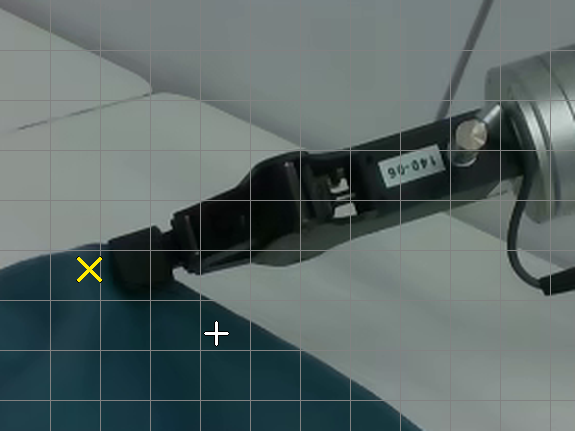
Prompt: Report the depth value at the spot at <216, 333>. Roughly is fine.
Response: 20 in

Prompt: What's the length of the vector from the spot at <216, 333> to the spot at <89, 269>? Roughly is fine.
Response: 2 in

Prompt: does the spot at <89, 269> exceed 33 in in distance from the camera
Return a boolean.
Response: false

